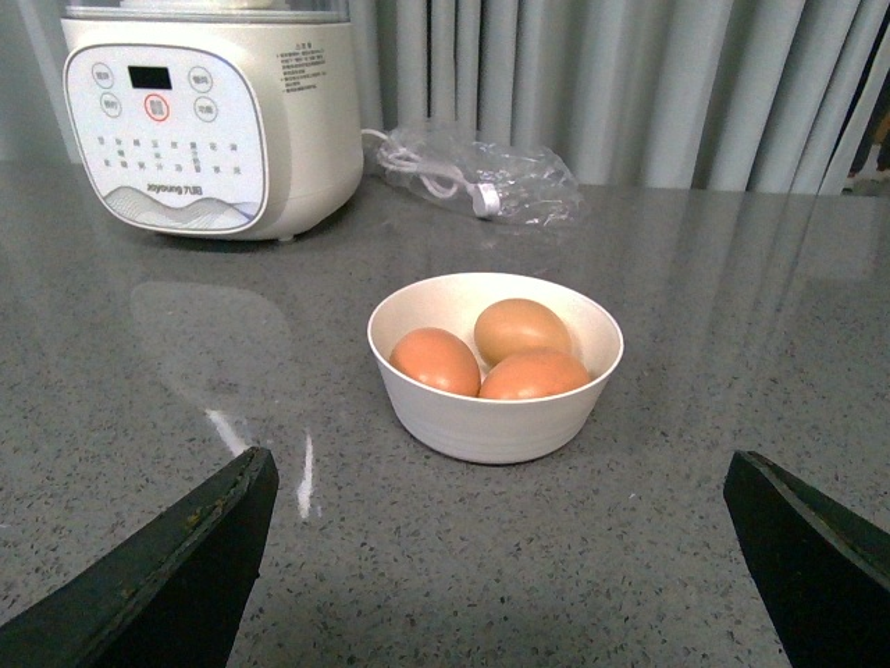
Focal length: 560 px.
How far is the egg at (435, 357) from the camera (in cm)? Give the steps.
Real size ≈ 4.4 cm
Opposite edges: (399, 339), (480, 380)
Size in pixels = √((480 − 399)² + (380 − 339)²) = 91 px
Distance from the camera = focal length × real size ÷ size in pixels = 560 × 4.4 ÷ 91 = 27.1 cm
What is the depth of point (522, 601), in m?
0.191
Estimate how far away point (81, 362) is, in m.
0.316
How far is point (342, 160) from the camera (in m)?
0.476
